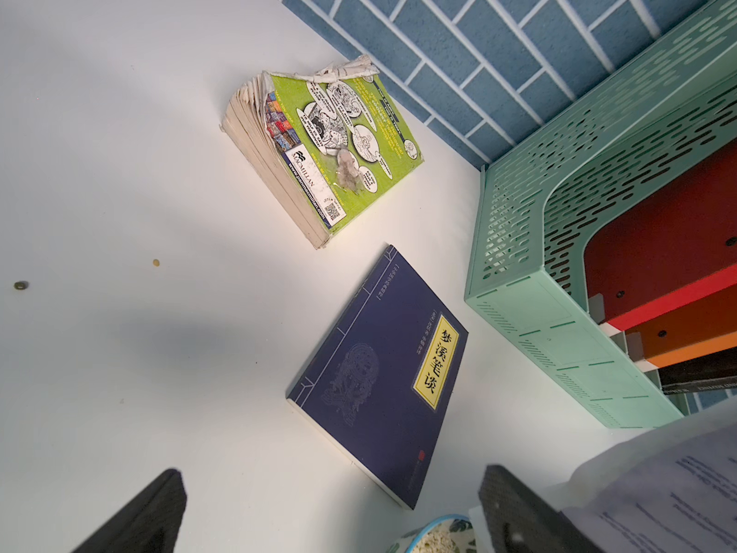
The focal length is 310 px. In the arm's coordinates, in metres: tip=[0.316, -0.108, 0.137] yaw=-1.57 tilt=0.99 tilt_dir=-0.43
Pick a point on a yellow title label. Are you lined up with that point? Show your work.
Yellow title label: pixel (440, 352)
Where the gripper would land if it went straight down: (226, 452)
Gap right in the image ≈ 0.198 m
Gap up in the image ≈ 0.081 m
Image right, in the arm's axes = (cos(yaw), sin(yaw)) = (cos(-1.57), sin(-1.57)) = (0.001, -1.000)
Image up, in the arm's axes = (-sin(yaw), cos(yaw)) = (1.000, 0.001)
Move = gap right * image right + gap up * image up = 0.198 * (0.001, -1.000) + 0.081 * (1.000, 0.001) = (0.081, -0.198) m
New position = tip + move = (0.316, -0.108) + (0.081, -0.198) = (0.397, -0.306) m
Distance to move = sqrt(0.081^2 + (-0.198)^2) = 0.214 m
Lined up (within 0.02 m)? 0.214 >= 0.02, so no
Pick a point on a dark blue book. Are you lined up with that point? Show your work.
Dark blue book: pixel (372, 388)
Where the gripper would land if it went straight down: (226, 452)
Gap right in the image ≈ 0.112 m
Gap up in the image ≈ 0.043 m
Image right, in the arm's axes = (cos(yaw), sin(yaw)) = (cos(-1.57), sin(-1.57)) = (0.001, -1.000)
Image up, in the arm's axes = (-sin(yaw), cos(yaw)) = (1.000, 0.001)
Move = gap right * image right + gap up * image up = 0.112 * (0.001, -1.000) + 0.043 * (1.000, 0.001) = (0.043, -0.112) m
New position = tip + move = (0.316, -0.108) + (0.043, -0.112) = (0.359, -0.220) m
Distance to move = sqrt(0.043^2 + (-0.112)^2) = 0.120 m
Lined up (within 0.02 m)? 0.120 >= 0.02, so no
